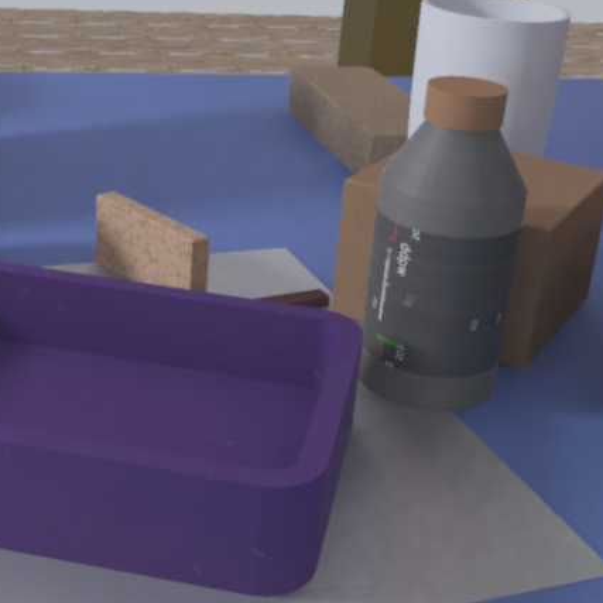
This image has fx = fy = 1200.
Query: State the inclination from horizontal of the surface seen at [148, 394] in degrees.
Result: 0
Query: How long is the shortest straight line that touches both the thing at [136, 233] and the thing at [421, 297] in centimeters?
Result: 7.9
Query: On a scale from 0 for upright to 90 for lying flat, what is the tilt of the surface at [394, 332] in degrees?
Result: 0
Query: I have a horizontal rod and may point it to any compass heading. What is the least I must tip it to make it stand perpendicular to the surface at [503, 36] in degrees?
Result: 0
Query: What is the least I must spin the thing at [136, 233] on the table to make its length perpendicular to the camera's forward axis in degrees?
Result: 45
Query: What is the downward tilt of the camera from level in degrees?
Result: 24
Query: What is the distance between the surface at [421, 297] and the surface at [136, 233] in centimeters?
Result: 15.6
